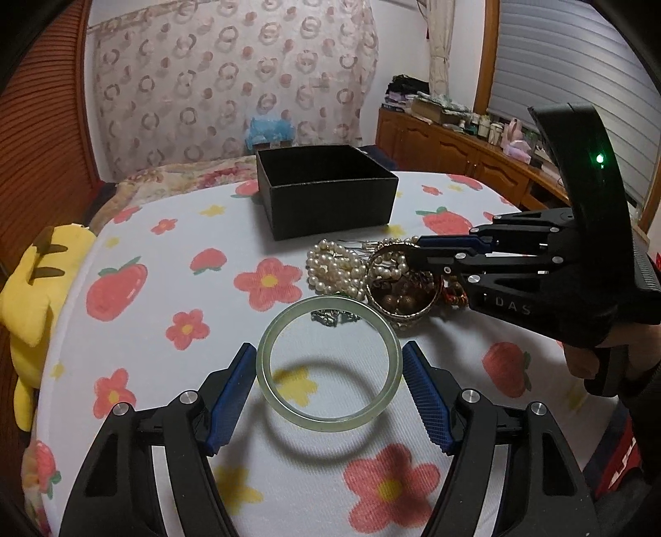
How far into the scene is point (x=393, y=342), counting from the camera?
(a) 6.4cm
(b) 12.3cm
b
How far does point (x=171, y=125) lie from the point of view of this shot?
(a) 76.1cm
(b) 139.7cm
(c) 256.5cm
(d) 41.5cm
b
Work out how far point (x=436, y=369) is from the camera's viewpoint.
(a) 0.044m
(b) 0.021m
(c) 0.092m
c
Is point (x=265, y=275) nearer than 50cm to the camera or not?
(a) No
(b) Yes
b
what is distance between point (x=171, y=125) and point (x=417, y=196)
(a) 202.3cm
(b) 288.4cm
a
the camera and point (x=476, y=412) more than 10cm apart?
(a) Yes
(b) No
b
